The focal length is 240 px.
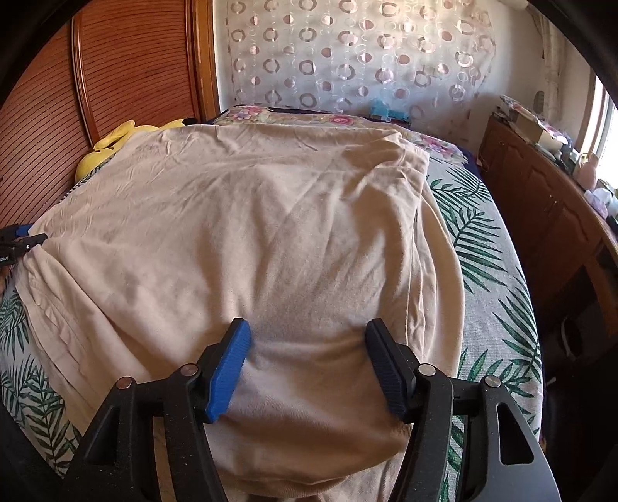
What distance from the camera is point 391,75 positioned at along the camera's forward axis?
1349 millimetres

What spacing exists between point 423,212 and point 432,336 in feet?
0.317

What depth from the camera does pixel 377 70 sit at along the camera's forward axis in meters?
1.352

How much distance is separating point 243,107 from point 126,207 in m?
1.379

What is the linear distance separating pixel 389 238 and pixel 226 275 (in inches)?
3.91

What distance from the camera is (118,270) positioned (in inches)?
5.09

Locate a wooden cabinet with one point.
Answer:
(549, 216)

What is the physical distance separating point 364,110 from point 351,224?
77.89 inches

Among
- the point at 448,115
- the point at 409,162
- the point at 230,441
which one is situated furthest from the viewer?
the point at 448,115

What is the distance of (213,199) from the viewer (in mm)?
178

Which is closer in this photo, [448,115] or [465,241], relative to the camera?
[465,241]

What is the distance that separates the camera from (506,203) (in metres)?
1.115

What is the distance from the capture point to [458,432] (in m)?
0.080

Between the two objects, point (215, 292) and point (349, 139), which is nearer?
point (215, 292)

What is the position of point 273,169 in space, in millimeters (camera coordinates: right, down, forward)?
(-31, -85, 202)

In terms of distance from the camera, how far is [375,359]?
0.314ft

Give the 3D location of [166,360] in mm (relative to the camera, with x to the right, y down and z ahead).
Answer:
(-68, 47, 95)

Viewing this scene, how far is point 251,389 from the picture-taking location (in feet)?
0.305
